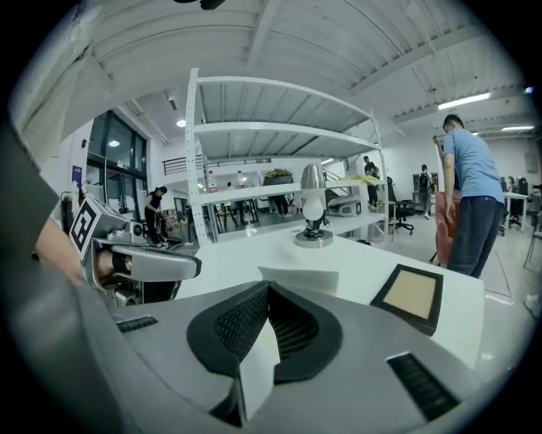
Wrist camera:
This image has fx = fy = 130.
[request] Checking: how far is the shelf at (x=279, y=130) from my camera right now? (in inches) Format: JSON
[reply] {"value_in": 29}
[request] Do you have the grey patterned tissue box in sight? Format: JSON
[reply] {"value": false}
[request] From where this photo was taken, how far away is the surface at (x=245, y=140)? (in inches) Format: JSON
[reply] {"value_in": 35}
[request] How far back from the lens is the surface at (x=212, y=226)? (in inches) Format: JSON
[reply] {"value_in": 46}
